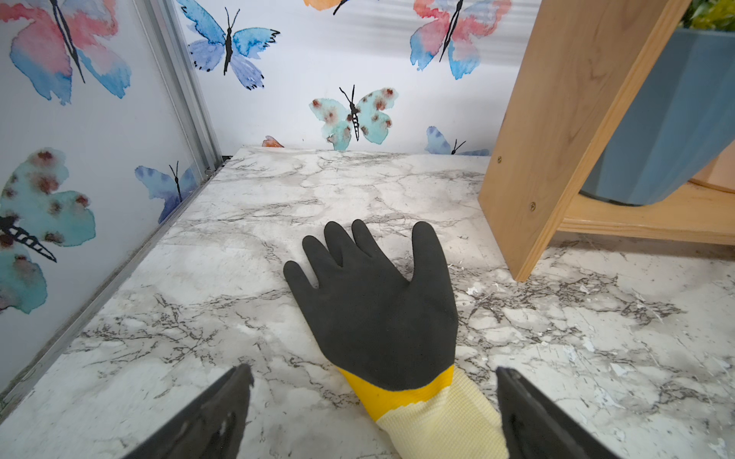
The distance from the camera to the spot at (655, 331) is 9in.
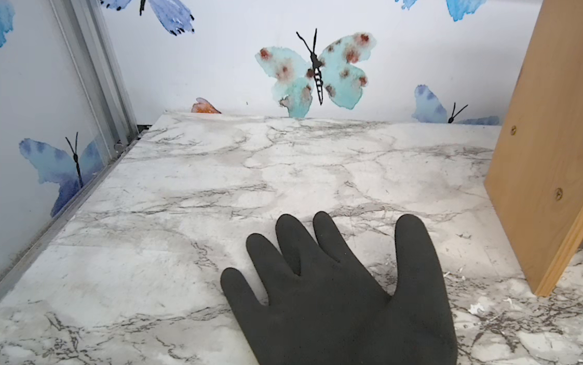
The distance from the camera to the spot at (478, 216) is 12in.
